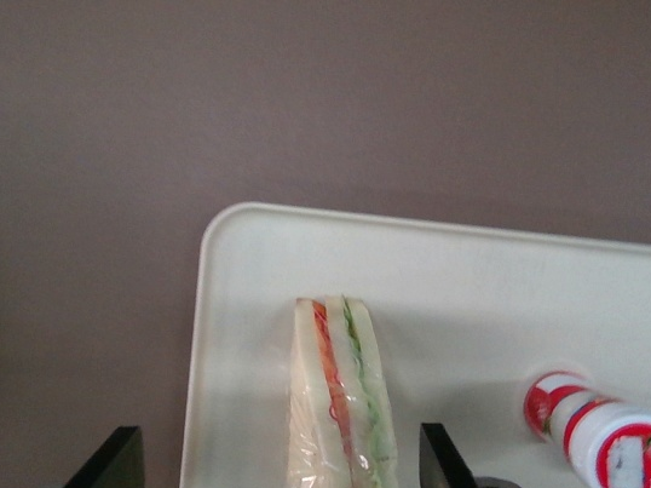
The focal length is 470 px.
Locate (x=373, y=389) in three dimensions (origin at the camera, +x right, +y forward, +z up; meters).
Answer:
(0.028, 0.275, -0.086)

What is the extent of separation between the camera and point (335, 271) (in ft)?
1.038

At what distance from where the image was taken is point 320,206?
0.317 metres

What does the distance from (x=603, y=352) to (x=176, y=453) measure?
30.2 centimetres

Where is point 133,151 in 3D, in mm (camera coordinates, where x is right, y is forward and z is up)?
(-129, 314, 62)

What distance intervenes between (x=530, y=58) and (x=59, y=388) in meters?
0.391

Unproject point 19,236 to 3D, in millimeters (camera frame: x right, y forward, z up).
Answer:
(-208, 313, 5)

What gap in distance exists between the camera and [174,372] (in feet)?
1.041

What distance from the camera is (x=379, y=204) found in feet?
1.044

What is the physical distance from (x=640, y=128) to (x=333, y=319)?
0.243 meters

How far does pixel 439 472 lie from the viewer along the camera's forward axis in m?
0.121

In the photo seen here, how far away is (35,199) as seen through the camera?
0.313m

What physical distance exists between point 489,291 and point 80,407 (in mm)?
292

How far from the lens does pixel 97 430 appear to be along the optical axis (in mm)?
317

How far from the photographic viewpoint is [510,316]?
1.047 feet

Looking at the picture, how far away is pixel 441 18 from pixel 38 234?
308 mm

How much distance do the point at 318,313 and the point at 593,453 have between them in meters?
0.168

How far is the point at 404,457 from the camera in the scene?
32.0 centimetres
